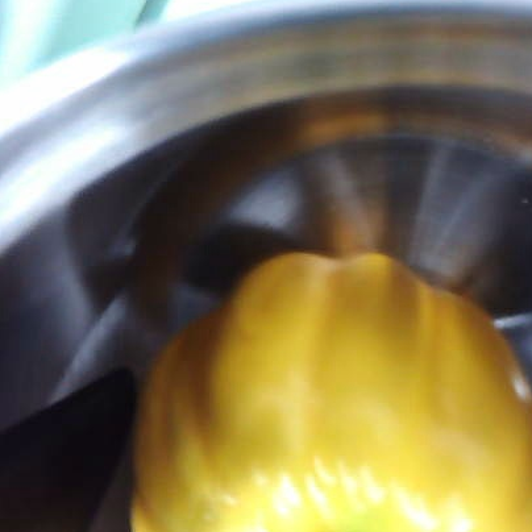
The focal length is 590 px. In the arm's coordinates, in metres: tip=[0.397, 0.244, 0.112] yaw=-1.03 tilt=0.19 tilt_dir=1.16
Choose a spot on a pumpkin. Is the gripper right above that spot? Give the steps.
Pumpkin: pixel (349, 416)
Going straight down, the gripper lands at: (351, 385)
Error right in the picture ~ 0.002 m
Error up in the picture ~ 0.008 m (measured in the arm's xy plane; from this camera angle, the point appears below the landing spot)
Picture right, in the arm's axes = (cos(yaw), sin(yaw)) = (cos(-1.03), sin(-1.03)) = (0.515, -0.857)
Picture up, in the arm's axes = (-sin(yaw), cos(yaw)) = (0.857, 0.515)
Move = error right * picture right + error up * picture up = 0.002 * (0.515, -0.857) + 0.008 * (0.857, 0.515) = (0.008, 0.002) m
Goal = tip + move = (0.397, 0.244) + (0.008, 0.002) = (0.405, 0.246) m
Distance to move = sqrt(0.008**2 + 0.002**2) = 0.008 m
Lined up (within 0.02 m)? 0.008 < 0.02, so yes
